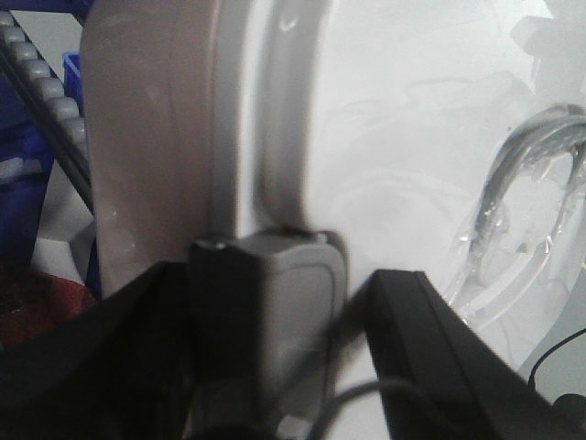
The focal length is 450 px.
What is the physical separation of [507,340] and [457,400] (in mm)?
199

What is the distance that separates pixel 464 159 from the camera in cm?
12.9

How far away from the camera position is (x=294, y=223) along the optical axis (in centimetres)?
9.5

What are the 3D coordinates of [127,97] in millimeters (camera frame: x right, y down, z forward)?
(-35, -23, 102)

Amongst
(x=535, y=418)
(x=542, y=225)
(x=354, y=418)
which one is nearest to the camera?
(x=535, y=418)

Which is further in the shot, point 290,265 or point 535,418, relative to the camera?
point 290,265

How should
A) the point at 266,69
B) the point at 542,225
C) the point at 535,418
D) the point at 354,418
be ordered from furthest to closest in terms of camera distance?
the point at 542,225, the point at 354,418, the point at 266,69, the point at 535,418

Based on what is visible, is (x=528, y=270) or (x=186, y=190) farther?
(x=528, y=270)

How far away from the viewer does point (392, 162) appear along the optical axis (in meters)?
0.11

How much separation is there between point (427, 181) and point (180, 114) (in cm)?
6.4

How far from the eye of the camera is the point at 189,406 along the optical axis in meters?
0.10

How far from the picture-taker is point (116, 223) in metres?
0.12

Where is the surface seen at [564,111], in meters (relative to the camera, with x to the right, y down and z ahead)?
(0.100, -0.031, 0.162)

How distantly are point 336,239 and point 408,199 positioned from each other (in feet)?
0.09

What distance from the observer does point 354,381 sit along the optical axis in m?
0.12

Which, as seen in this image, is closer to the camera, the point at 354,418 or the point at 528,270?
the point at 354,418

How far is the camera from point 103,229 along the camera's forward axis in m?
0.13

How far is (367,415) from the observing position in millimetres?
151

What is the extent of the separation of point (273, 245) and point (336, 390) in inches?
2.12

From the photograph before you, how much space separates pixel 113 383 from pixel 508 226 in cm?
15.2

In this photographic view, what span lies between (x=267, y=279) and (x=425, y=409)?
0.109ft

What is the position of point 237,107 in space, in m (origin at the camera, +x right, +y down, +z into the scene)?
(-0.009, -0.017, 0.086)

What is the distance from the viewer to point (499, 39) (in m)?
0.12
